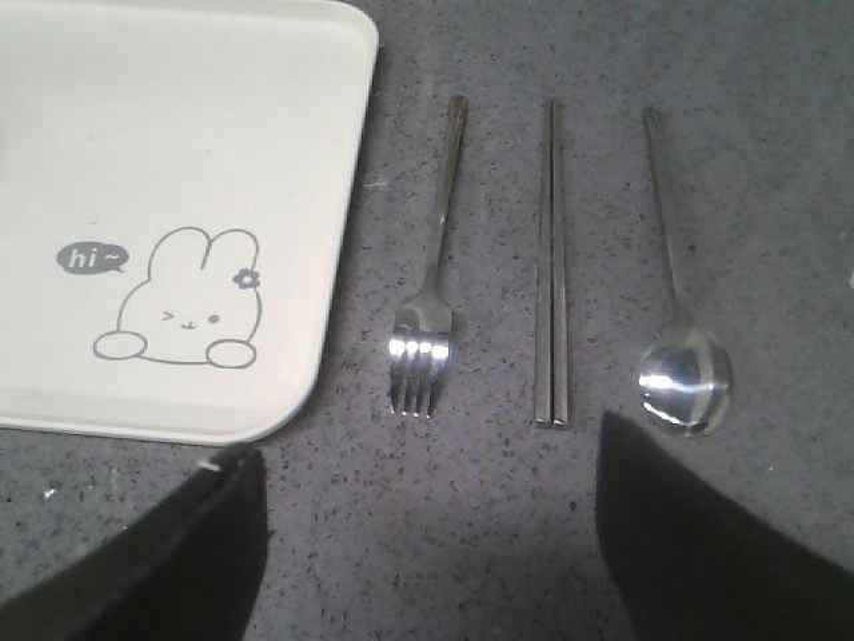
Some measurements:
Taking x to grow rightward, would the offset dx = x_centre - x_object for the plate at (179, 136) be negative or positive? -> positive
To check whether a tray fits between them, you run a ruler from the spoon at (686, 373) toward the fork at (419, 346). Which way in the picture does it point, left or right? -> left
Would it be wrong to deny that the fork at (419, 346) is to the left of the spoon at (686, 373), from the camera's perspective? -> yes
